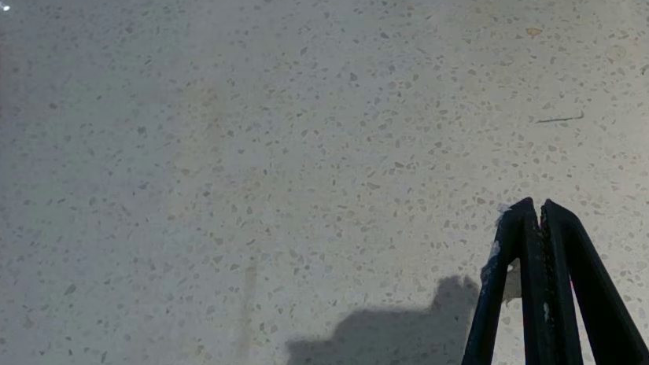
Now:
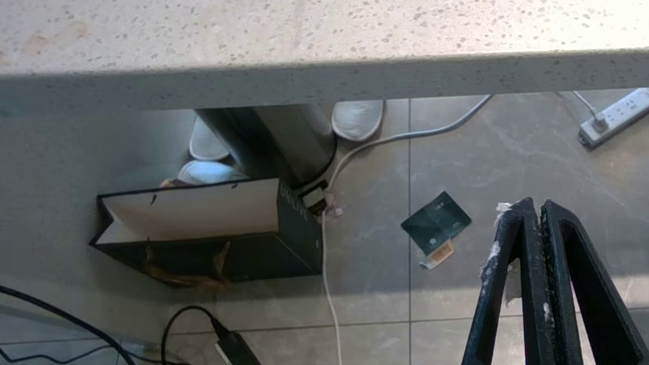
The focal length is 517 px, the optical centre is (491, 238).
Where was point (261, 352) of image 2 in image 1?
out of view
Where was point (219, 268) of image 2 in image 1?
out of view
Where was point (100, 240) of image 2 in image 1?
hidden
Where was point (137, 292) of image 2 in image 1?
out of view
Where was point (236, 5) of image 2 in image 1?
[160, 347]
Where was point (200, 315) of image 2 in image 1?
out of view
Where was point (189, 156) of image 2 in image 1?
hidden
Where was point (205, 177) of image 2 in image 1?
hidden
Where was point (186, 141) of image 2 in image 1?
hidden
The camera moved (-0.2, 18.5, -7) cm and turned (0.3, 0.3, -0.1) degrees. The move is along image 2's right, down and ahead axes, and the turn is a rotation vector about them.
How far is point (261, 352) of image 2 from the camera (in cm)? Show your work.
Match in image 1: out of view, so can't triangulate
Depth ≈ 104.2 cm
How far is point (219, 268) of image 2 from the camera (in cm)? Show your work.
Match in image 1: out of view, so can't triangulate
Depth ≈ 88.7 cm
